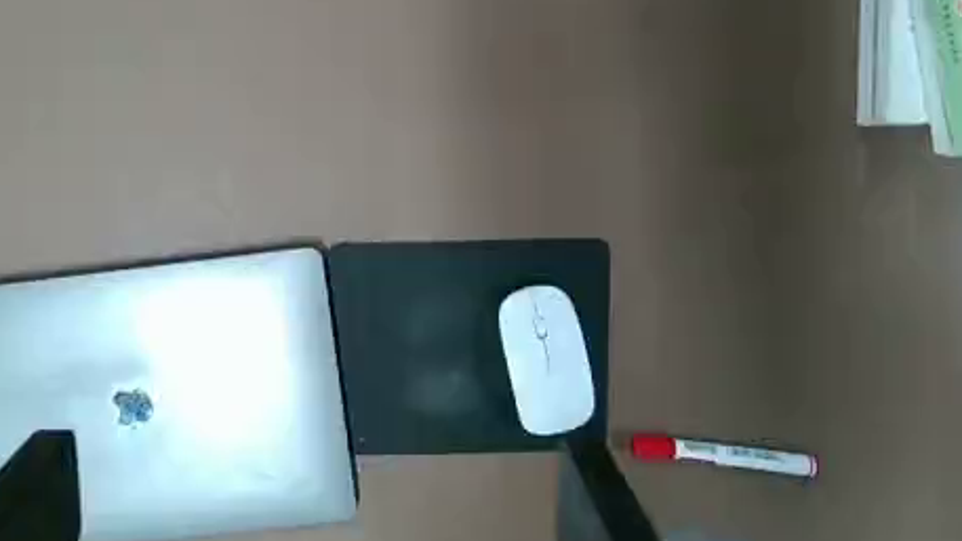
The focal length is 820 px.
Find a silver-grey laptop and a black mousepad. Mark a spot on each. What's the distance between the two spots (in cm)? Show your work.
Silver-grey laptop: at (192, 379), depth ~ 60.2 cm
Black mousepad: at (417, 304), depth ~ 60.4 cm
Offset in the image plane ~ 17.5 cm
Depth offset = 60.4 - 60.2 = 0.2 cm
Distance = sqrt(offset in the image plane**2 + depth offset**2) = sqrt(17.5**2 + 0.2**2) = 17.5 cm
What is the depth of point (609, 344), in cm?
60.9
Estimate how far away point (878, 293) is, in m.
0.606
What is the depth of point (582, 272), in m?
0.600
